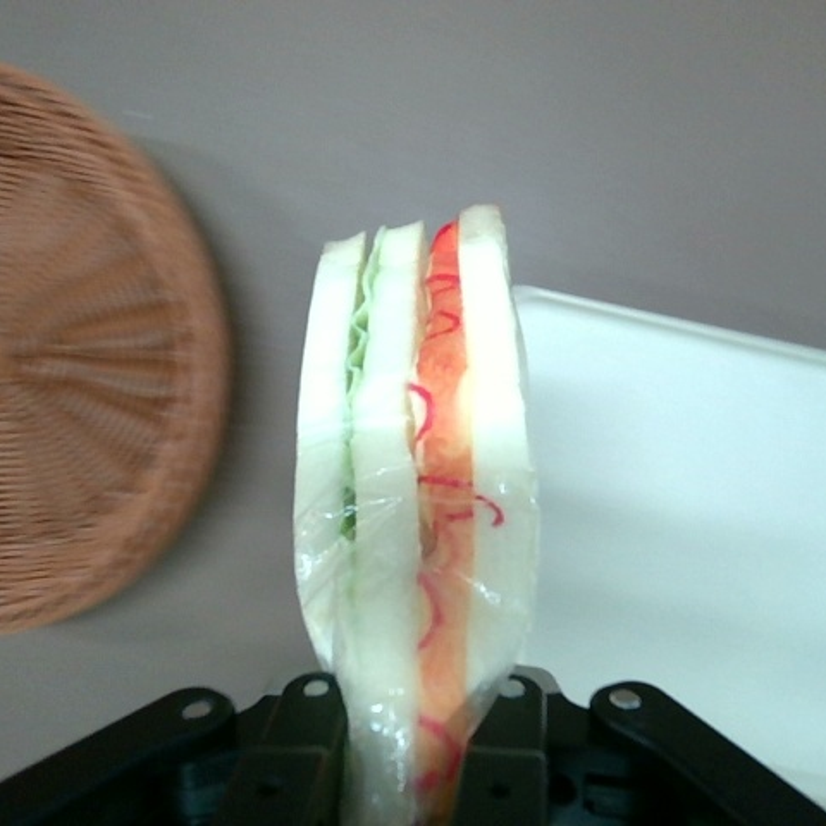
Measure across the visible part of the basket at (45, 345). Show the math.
Real size ≈ 25.1 cm
Opposite edges: (73, 102), (73, 613)
Size in pixels = 613 − 102 = 511 px
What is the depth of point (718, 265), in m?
0.372
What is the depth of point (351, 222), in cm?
37.3
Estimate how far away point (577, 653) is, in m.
0.396
